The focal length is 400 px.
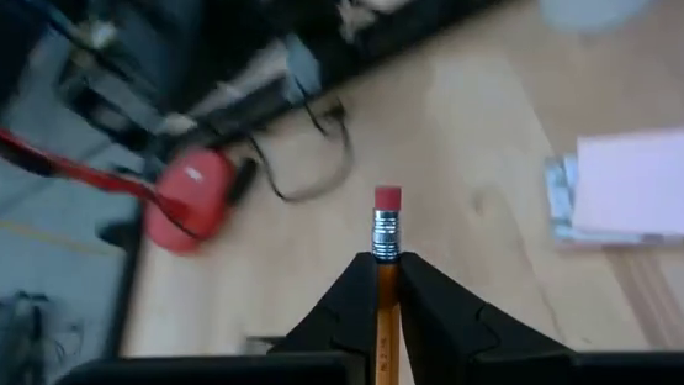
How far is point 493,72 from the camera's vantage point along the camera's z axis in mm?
378

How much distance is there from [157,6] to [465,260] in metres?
0.265

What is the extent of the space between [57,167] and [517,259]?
343 mm

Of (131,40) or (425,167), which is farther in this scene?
(425,167)

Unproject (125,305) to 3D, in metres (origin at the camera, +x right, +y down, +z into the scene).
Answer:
(-0.283, 0.148, 0.522)

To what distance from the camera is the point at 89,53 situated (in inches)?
8.97

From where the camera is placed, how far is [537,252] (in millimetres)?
287

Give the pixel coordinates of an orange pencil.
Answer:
[382,294]

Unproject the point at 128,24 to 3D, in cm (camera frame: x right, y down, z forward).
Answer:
(-11.0, -8.7, 20.7)

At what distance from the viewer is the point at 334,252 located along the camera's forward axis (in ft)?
1.266

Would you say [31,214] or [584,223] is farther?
[31,214]

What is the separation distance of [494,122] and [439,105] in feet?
0.206

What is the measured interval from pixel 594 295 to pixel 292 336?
26.3 cm

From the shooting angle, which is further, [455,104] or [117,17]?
[455,104]

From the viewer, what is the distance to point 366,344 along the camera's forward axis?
61mm

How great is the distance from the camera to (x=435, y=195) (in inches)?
13.94

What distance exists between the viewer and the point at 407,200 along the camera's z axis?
36.7 cm

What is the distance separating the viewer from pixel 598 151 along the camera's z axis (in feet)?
0.922
